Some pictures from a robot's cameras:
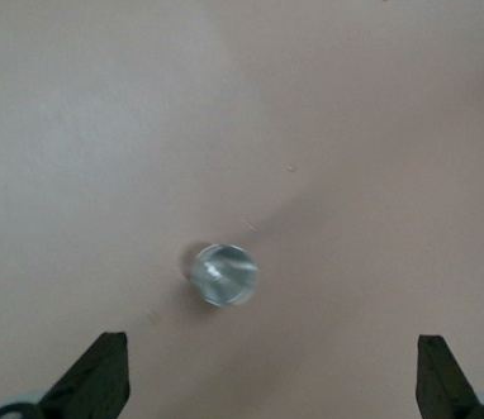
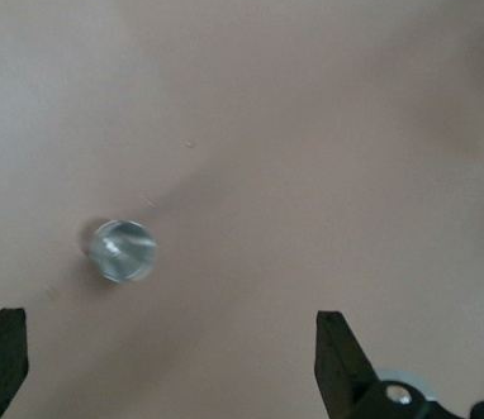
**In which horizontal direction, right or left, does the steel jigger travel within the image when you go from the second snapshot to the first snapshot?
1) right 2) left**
1

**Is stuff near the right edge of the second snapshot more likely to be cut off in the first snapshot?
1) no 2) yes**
2

